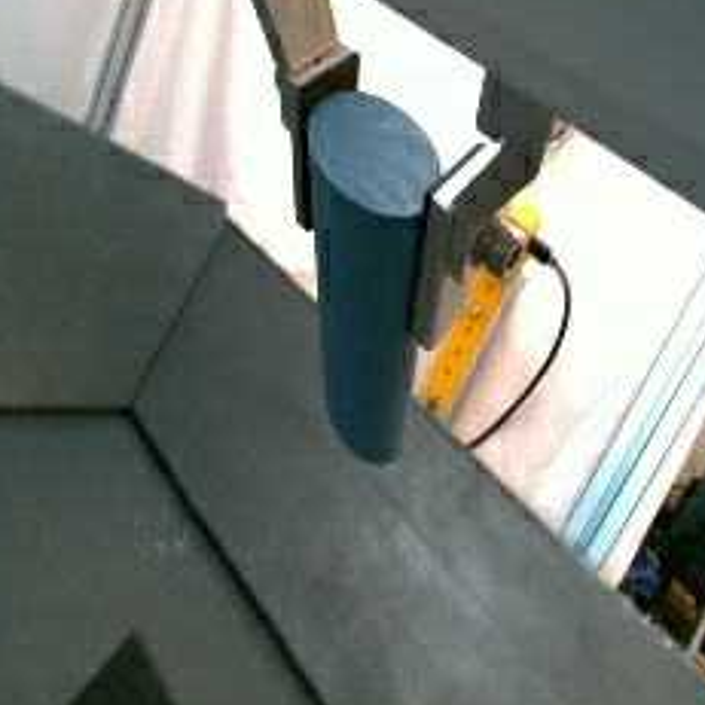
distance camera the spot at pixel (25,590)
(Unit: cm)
28.0
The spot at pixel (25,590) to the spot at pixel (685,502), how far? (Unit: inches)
174.0
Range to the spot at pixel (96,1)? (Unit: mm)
847
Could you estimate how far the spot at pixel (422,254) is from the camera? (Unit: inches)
4.8
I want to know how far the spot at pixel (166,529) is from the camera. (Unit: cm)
38.4
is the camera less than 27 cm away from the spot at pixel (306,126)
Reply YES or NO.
YES
